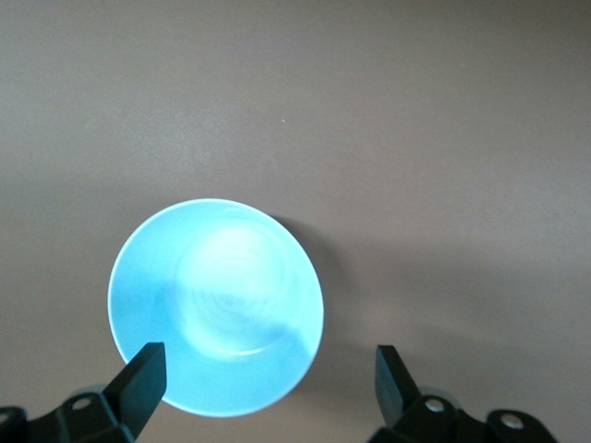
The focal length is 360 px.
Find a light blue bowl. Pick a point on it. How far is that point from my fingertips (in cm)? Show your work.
Where the fingertips would meet: at (274, 352), depth ~ 16.4 cm
Light blue bowl: at (212, 281), depth ~ 23.2 cm
Forward = object depth - fingertip depth = 23.2 - 16.4 = 6.8 cm
Right of the fingertips ~ -4.4 cm
Down from the fingertips ~ -2.2 cm
Straight-line distance = sqrt(forward**2 + right**2 + down**2) = sqrt(6.8**2 + (-4.4)**2 + (-2.2)**2) = 8.4 cm
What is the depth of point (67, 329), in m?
0.247
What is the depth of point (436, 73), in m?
0.216
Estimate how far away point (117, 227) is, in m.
0.241
